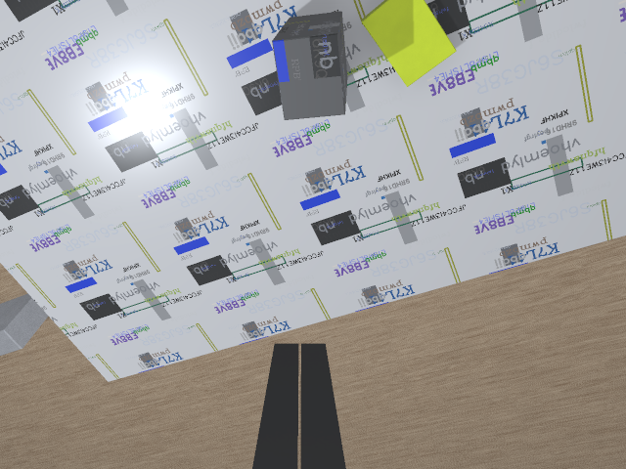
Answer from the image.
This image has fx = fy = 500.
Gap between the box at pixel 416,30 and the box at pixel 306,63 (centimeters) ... 2
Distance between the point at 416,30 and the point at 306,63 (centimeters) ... 15
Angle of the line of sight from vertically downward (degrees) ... 32
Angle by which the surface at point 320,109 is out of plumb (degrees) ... 90
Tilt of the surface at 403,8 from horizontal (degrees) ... 0
